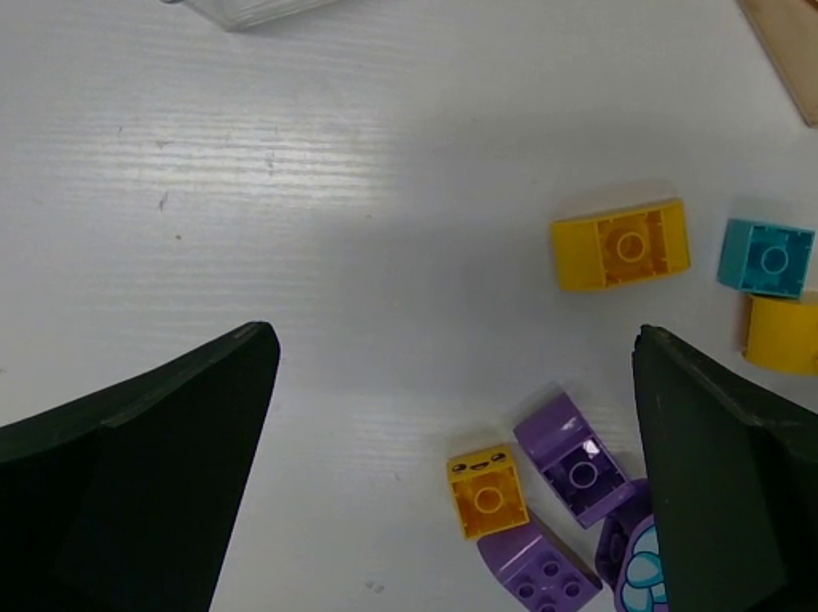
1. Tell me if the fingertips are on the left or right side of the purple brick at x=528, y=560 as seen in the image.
Left
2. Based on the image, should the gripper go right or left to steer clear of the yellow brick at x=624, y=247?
Left
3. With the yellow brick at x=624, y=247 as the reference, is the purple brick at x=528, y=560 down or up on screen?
Down
